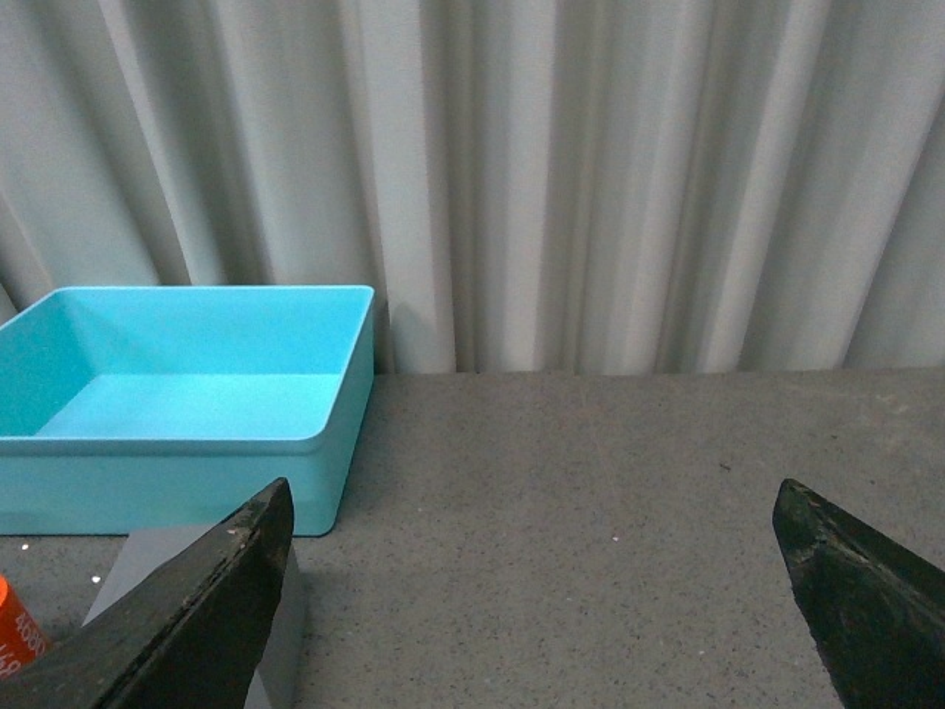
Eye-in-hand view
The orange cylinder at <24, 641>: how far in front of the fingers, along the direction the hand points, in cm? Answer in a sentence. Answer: The remaining forward travel before the fingers are even with the orange cylinder at <24, 641> is 12.1cm.
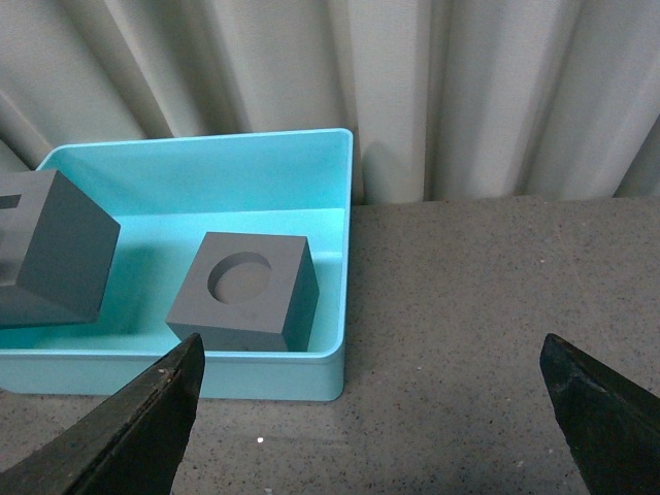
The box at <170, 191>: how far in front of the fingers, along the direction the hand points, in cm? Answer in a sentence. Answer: The remaining forward travel before the fingers are even with the box at <170, 191> is 36.4cm.
